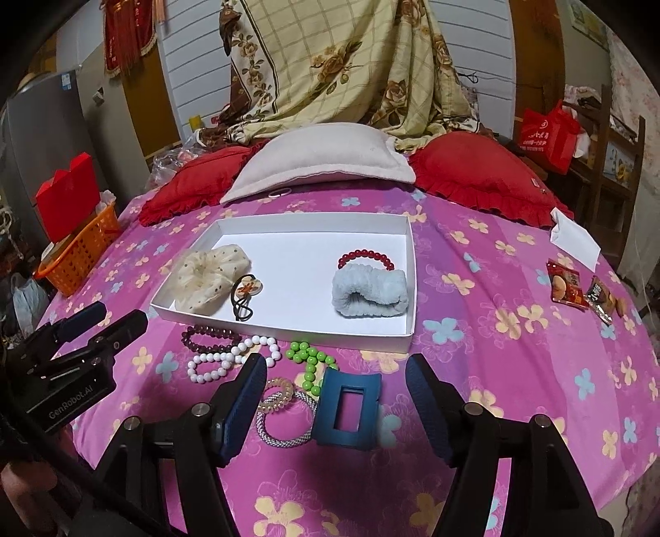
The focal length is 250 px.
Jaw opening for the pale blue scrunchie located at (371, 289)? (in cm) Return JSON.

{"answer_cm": 7.6}

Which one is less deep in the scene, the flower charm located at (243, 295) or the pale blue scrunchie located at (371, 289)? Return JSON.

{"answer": "pale blue scrunchie"}

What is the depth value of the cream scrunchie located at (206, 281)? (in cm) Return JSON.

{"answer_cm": 30.5}

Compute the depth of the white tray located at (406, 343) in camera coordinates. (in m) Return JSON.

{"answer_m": 0.222}

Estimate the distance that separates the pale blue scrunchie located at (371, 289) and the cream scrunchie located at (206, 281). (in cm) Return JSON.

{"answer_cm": 21.2}

